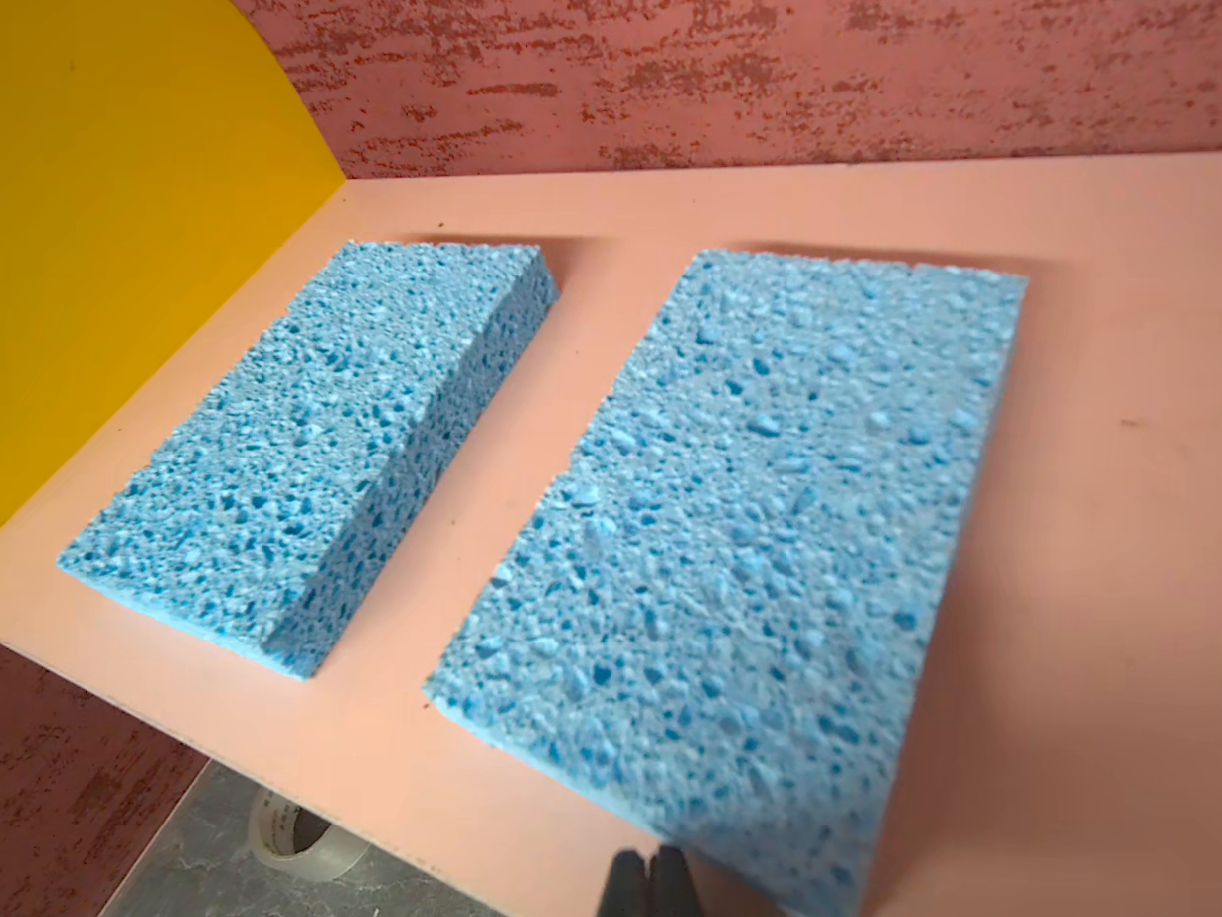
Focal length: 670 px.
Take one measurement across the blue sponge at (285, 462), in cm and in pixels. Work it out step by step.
Real size: about 11.9 cm
Endpoints: (180, 626), (427, 244)
Size in the image = sqrt((427 - 180)^2 + (626 - 244)^2) = 455 px
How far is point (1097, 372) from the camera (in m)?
0.135
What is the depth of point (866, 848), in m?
0.088
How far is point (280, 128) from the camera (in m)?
0.259
